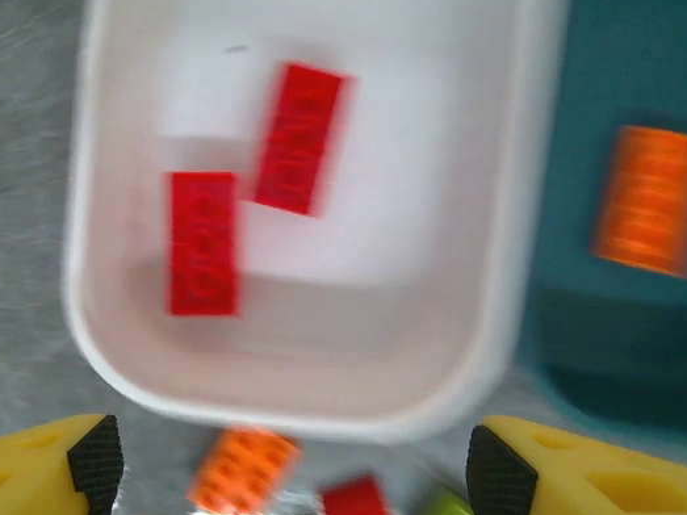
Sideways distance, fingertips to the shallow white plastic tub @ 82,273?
Left 3.1 inches
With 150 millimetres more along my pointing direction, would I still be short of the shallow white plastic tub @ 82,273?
No
